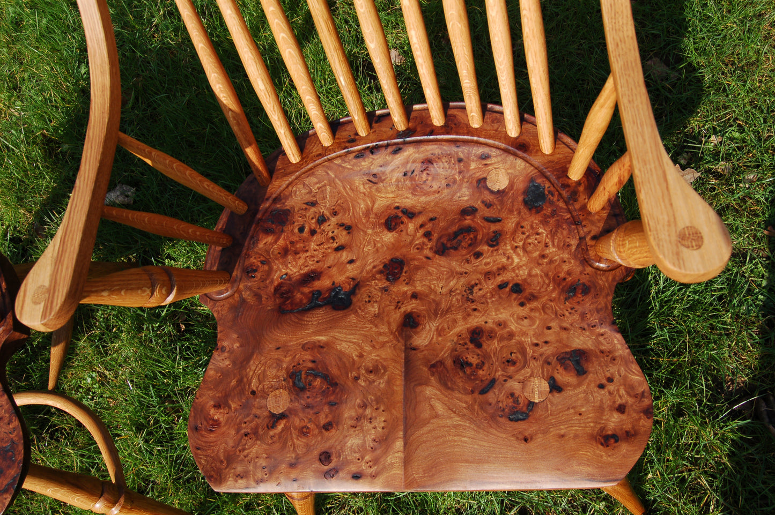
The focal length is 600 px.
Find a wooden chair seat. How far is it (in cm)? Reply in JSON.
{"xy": [418, 320], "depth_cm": 70.0}
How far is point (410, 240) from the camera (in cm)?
72.4
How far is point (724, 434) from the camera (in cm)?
94.8
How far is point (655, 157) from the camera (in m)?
0.486
